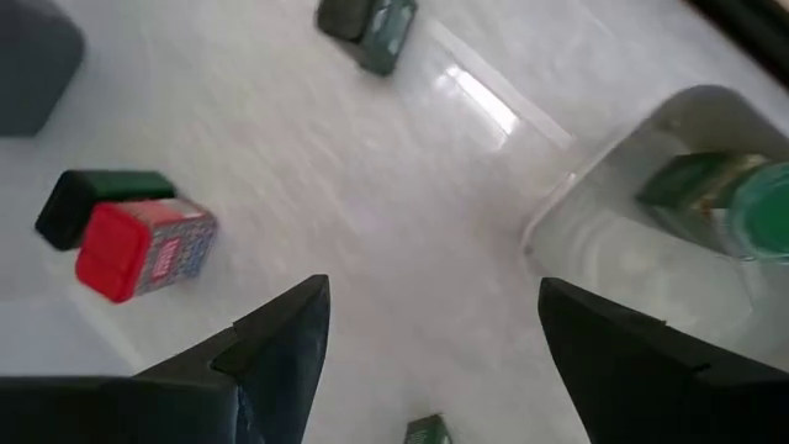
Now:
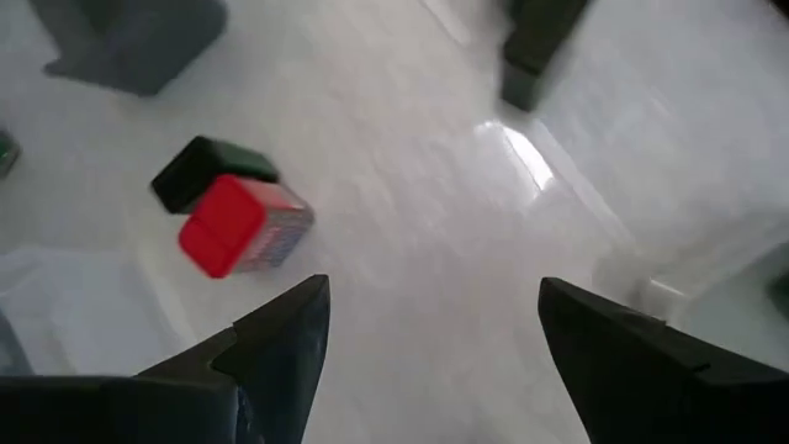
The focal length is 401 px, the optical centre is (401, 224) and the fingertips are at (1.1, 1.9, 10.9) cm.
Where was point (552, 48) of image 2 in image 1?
[367, 8]
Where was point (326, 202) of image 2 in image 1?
[225, 205]
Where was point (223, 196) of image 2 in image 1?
[103, 225]
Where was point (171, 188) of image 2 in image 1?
[53, 226]
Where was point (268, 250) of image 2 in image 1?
[176, 263]
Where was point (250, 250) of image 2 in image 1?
[151, 269]
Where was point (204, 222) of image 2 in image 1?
[92, 253]
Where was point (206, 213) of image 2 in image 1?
[92, 244]
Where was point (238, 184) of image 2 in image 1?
[117, 210]
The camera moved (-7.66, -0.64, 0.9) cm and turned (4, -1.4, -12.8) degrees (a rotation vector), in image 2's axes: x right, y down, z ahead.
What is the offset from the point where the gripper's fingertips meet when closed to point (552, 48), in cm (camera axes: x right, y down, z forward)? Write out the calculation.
Match in image 1: (367, 8)
Lens distortion: small
With the camera's turn undone = (367, 8) rotated by (-4, 1.4, 12.8) degrees = (422, 42)
Disparity in x = 422 - 552 = -130 px
Pixels from centre = 422 - 401 = 21 px
Depth = (focal length * move right - pixels from centre * move ahead) / disparity = (401 * (-7.66) - 21 * 0.9) / (-130) = (-3071.66 - 18.9) / (-130) = -3090.56 / (-130) = 23.8 cm
Right of the camera ~ 9.0 cm
Down from the camera ~ -10.6 cm
From the fingertips = (right, down, depth) - fingertips = (9.0, -10.6, 23.8) - (1.1, 1.9, 10.9) = (7.9, -12.5, 12.9) cm
Between the fingers? no
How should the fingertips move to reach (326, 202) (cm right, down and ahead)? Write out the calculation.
Match in image 1: (225, 205)
Lens distortion: small
With the camera's turn undone = (225, 205) rotated by (-4, 1.4, 12.8) degrees = (243, 196)
Disparity in x = 243 - 326 = -83 px
Pixels from centre = 243 - 401 = -158 px
Depth = (focal length * move right - pixels from centre * move ahead) / disparity = (401 * (-7.66) - (-158) * 0.9) / (-83) = (-3071.66 - (-142.2)) / (-83) = -2929.46 / (-83) = 35.3 cm
Right of the camera = (x - centre x) * depth / focal length = (326 - 401) * 35.3 / 401 = -6.6 cm
Down from the camera = (y - centre y) * depth / focal length = (202 - 224) * 35.3 / 401 = -1.9 cm
From the fingertips = (right, down, depth) - fingertips = (-6.6, -1.9, 35.3) - (1.1, 1.9, 10.9) = (-7.7, -3.8, 24.4) cm
Between the fingers? no
